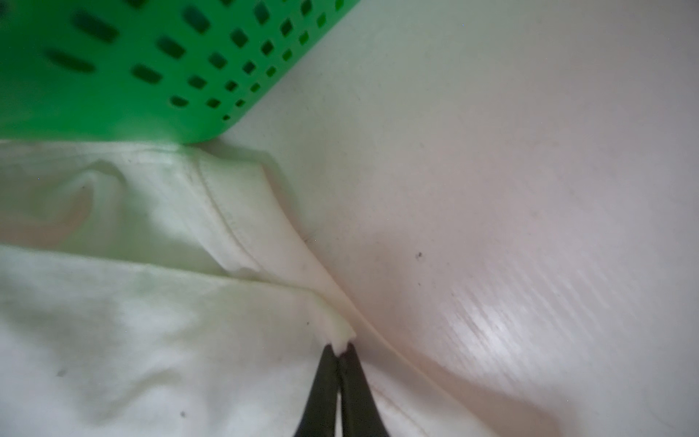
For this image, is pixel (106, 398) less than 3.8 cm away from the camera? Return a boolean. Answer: false
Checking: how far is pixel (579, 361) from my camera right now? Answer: 8.7 cm
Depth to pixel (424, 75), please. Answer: 9.1 cm
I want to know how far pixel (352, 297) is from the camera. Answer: 10.1 cm
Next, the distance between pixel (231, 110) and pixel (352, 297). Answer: 8.2 cm
